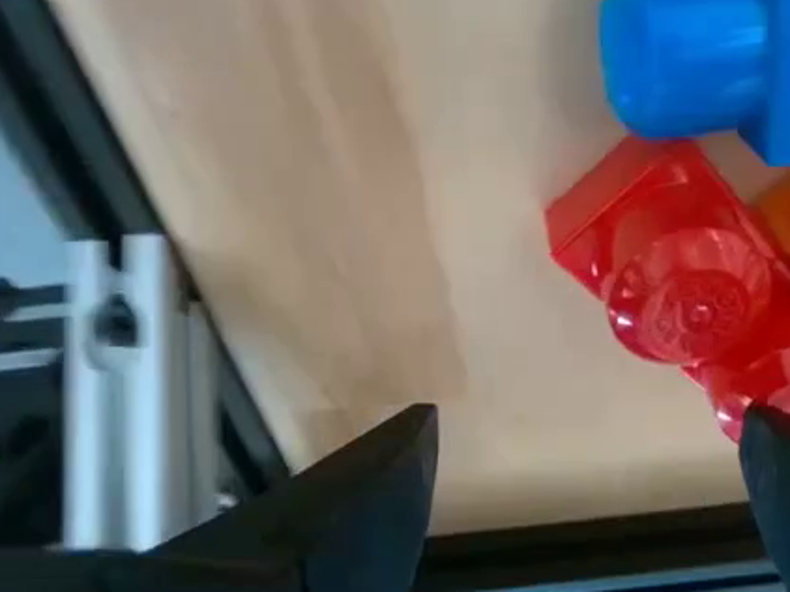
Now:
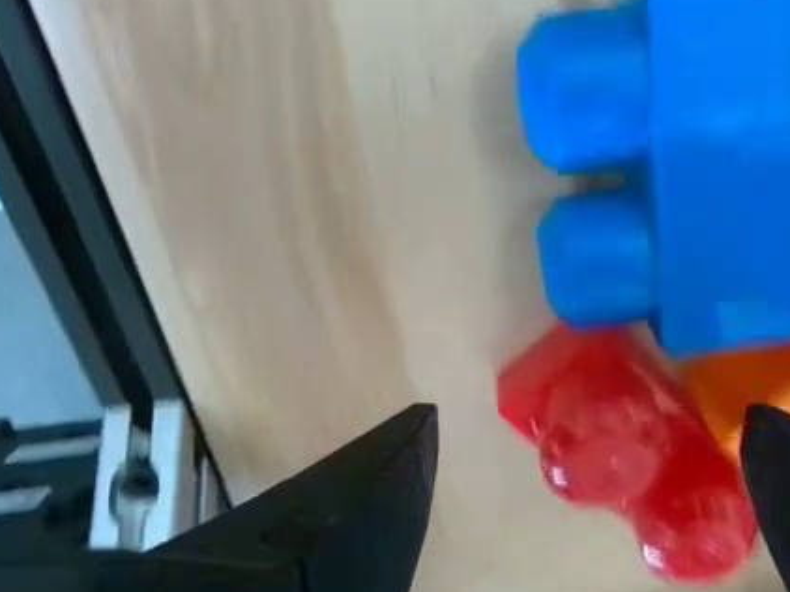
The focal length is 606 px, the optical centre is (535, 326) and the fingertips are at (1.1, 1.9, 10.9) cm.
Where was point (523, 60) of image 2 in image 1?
out of view
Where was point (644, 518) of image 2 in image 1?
[721, 378]
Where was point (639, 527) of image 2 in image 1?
[714, 388]
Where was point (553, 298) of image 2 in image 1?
[618, 102]
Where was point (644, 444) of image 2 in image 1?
[736, 284]
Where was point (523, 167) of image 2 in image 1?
out of view
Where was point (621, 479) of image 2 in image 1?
[700, 332]
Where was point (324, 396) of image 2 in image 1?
[328, 232]
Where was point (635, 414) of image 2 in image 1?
[722, 251]
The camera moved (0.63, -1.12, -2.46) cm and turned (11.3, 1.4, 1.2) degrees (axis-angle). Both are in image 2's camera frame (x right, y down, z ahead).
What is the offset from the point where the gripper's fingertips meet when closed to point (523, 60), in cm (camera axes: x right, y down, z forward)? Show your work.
In image 1: out of view, so can't triangulate
Depth: about 10.1 cm
Right of the camera = (x - centre x) * depth / focal length = (523 - 535) * 10.1 / 606 = -0.2 cm
Down from the camera = (y - centre y) * depth / focal length = (60 - 326) * 10.1 / 606 = -4.4 cm
Offset = (right, down, depth) - fingertips = (-0.2, -4.4, 10.1) - (1.1, 1.9, 10.9) = (-1.3, -6.3, -0.8) cm
Would closing now pinch that exact spot? no
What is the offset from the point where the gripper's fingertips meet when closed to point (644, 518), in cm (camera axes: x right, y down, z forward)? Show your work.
In image 1: (721, 378)
Lens distortion: small
Corrected for the turn = (721, 378) rotated by (-11.3, -1.4, -1.2) degrees = (714, 497)
Parallax in x = 714 - 644 = 70 px
Pixels from centre = 714 - 535 = 179 px
Depth = (focal length * move right - pixels from centre * move ahead) / parallax = (606 * 0.63 - 179 * (-2.46)) / 70 = (381.78 - (-440.34)) / 70 = 822.12 / 70 = 11.7 cm
Right of the camera = (x - centre x) * depth / focal length = (644 - 535) * 11.7 / 606 = 2.1 cm
Down from the camera = (y - centre y) * depth / focal length = (518 - 326) * 11.7 / 606 = 3.7 cm
Offset = (right, down, depth) - fingertips = (2.1, 3.7, 11.7) - (1.1, 1.9, 10.9) = (1.0, 1.8, 0.8) cm
Would closing now pinch that exact spot? no
